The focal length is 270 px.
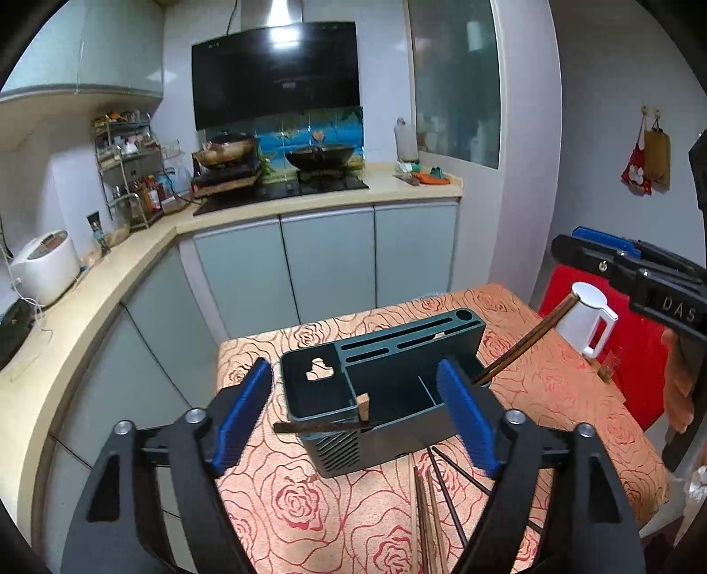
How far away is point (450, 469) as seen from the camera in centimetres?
27.6

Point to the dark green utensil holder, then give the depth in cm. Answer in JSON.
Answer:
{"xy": [389, 389], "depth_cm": 26.9}

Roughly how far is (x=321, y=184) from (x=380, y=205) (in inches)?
12.23

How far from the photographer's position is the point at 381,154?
1419mm

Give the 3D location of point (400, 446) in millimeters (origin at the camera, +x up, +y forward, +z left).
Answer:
(-175, 274, -54)

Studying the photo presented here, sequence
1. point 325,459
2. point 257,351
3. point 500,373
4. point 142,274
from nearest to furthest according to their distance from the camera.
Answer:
1. point 325,459
2. point 500,373
3. point 257,351
4. point 142,274

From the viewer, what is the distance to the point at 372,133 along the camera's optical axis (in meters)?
1.34

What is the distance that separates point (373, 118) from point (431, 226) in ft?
2.42

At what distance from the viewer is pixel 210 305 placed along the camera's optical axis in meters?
1.11

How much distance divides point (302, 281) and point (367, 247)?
30.8cm

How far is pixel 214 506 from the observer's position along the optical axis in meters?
0.04

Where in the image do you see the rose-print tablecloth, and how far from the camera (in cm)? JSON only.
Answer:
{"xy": [309, 499], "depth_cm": 25.5}

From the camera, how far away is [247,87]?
3.179 ft

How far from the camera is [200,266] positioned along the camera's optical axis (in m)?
1.00

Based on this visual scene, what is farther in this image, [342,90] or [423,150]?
[423,150]

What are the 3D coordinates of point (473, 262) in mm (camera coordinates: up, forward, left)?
(129, 1066, -507)

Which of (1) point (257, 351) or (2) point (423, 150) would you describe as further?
(2) point (423, 150)

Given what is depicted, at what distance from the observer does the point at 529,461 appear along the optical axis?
5.2cm

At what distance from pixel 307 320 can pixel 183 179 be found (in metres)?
1.02
